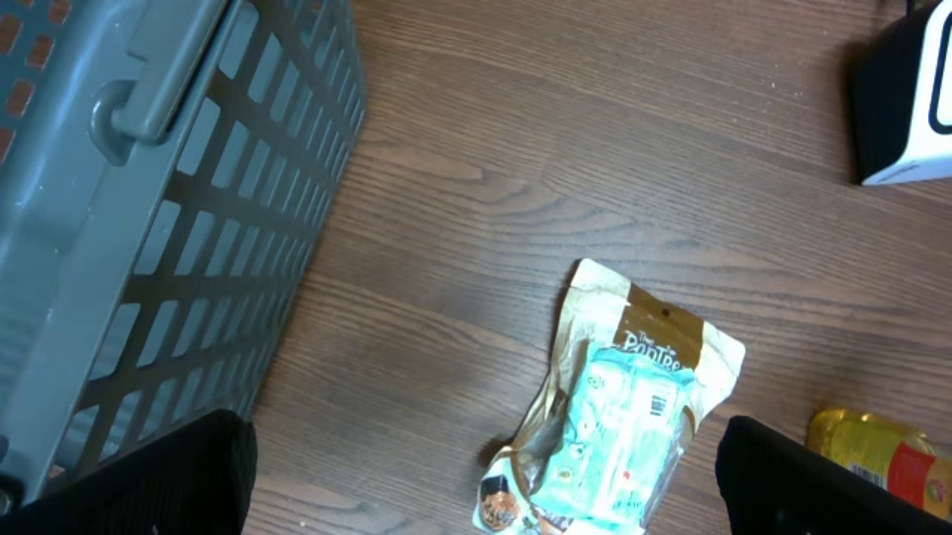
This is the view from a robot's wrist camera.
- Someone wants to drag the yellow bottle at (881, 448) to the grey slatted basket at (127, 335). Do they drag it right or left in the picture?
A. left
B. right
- A
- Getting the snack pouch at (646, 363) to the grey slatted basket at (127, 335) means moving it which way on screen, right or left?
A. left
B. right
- A
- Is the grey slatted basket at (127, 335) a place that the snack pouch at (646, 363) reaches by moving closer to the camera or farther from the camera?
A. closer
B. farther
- A
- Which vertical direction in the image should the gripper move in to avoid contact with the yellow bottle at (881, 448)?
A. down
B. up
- B
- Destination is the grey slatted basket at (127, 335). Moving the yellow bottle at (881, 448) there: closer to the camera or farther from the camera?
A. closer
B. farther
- A
